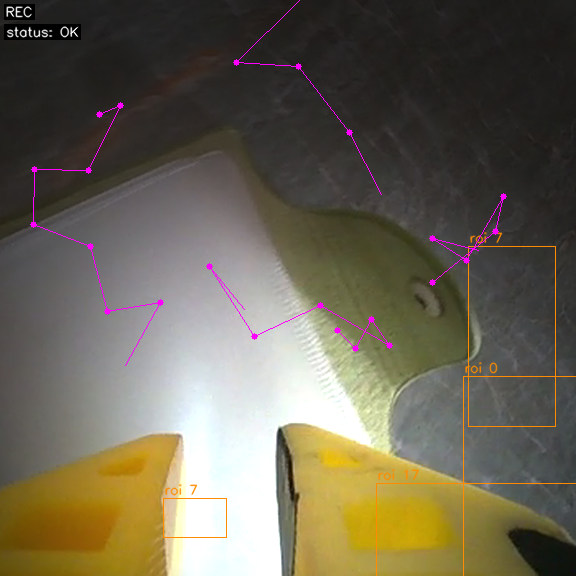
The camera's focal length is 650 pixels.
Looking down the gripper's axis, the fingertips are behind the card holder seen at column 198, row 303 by 43 millimetres.
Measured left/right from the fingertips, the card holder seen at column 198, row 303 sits 6 millimetres to the left.
